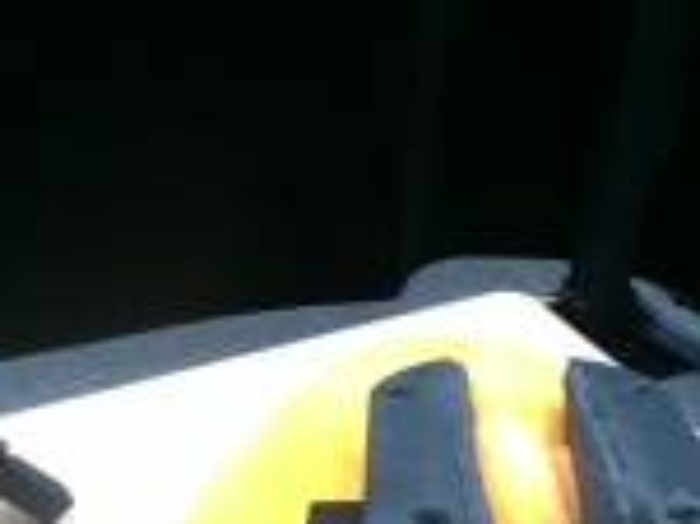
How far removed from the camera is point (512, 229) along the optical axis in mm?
1672

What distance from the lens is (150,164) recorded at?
127.1 cm

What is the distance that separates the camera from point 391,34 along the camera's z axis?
1.381 m

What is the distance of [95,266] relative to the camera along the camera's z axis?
128.5 cm

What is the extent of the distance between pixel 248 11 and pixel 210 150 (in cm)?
17.5

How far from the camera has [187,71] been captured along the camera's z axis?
1.248 meters

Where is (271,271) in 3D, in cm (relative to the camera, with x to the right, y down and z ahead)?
(-10.8, 1.6, 143.7)

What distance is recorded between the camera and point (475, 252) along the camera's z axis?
164.9 cm

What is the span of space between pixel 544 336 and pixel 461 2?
82.6 cm

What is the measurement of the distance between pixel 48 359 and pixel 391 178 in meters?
0.538

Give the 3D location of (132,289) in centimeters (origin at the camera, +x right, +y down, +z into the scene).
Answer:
(-27.8, 3.9, 132.8)

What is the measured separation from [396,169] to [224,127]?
11.31 inches

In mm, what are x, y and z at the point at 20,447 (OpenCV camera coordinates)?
(-187, 107, 583)

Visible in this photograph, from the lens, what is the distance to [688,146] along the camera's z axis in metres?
1.636

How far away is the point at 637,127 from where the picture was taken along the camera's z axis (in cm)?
160.2

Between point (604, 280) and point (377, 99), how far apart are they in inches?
22.16

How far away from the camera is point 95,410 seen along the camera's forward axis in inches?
24.22
